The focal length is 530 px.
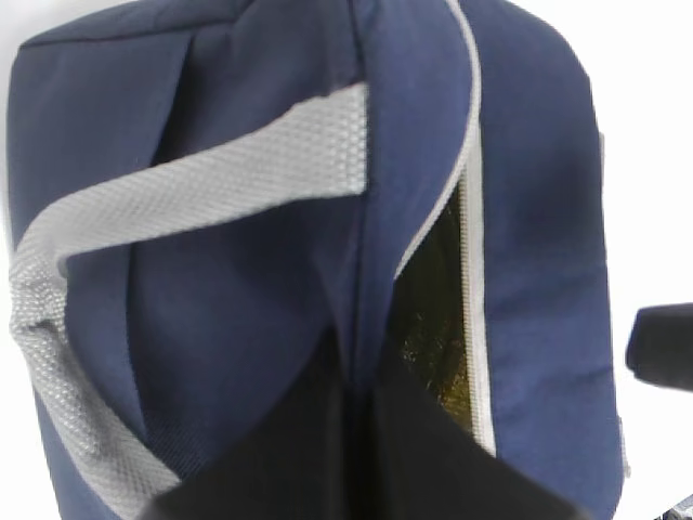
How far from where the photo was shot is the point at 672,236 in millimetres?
481

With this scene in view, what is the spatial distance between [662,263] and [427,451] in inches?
19.17

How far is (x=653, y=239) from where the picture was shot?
1.545 feet

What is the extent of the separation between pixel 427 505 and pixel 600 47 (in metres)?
0.461

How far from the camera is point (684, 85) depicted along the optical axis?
47.4 cm

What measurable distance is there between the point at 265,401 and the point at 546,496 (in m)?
0.078

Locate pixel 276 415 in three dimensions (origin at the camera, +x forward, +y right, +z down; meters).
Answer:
(0.081, -0.011, 0.026)

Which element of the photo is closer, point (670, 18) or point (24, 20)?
point (24, 20)

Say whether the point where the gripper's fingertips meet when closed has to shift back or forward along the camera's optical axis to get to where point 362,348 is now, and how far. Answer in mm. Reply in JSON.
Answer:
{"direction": "back", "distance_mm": 25}

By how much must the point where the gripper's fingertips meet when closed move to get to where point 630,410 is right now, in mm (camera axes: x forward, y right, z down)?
(361, 252, 118)

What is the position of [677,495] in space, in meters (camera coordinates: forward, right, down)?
(0.514, 0.318, 0.243)

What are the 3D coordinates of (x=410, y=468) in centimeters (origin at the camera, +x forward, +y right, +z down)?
(6.6, 0.8, 2.8)

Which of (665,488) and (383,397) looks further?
(665,488)

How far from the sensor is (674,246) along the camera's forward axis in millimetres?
482

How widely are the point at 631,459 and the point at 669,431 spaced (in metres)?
0.053

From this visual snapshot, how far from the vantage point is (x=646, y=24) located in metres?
0.451

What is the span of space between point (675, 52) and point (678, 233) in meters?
0.158

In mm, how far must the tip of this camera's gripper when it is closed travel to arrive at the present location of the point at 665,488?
528

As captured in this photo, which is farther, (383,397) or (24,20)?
(24,20)

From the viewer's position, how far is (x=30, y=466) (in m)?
0.289

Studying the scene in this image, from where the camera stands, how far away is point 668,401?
502 mm

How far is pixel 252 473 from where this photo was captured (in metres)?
0.064

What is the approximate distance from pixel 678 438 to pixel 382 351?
21.16 inches

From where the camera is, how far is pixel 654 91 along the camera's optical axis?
46.0 cm

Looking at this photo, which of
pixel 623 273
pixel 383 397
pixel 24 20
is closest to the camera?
pixel 383 397

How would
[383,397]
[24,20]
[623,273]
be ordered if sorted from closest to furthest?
[383,397], [24,20], [623,273]

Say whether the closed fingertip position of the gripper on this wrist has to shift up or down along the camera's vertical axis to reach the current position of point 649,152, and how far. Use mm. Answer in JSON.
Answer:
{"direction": "up", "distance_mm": 109}
